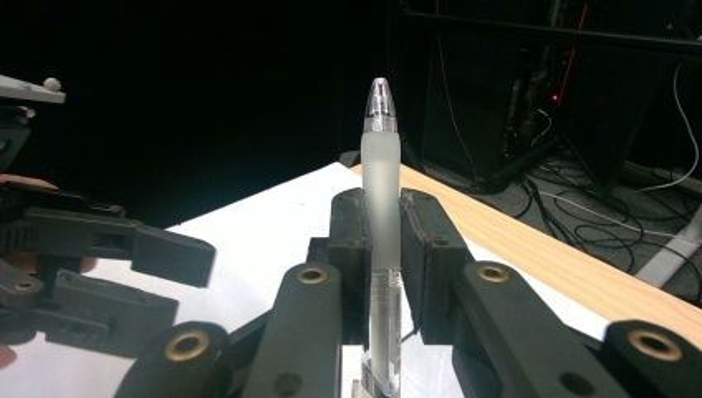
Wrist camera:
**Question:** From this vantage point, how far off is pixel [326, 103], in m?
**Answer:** Depth: 1.200m.

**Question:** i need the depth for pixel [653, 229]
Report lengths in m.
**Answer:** Somewhere near 1.364m.

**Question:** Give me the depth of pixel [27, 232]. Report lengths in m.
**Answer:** 0.164m or so.

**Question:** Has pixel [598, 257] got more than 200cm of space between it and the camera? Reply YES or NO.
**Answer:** NO.

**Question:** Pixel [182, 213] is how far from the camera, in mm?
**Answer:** Depth: 1005mm.

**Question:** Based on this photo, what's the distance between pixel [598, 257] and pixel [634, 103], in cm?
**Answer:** Estimated: 55.6cm.

